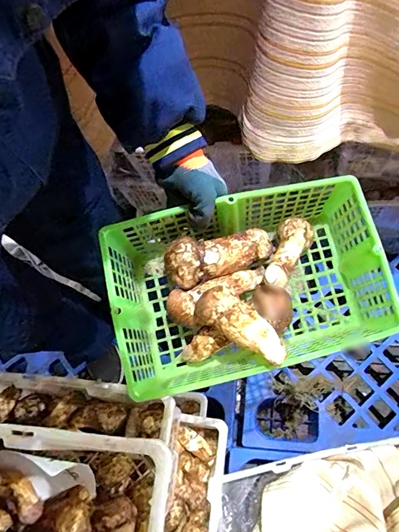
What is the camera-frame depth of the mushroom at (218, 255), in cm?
48.0
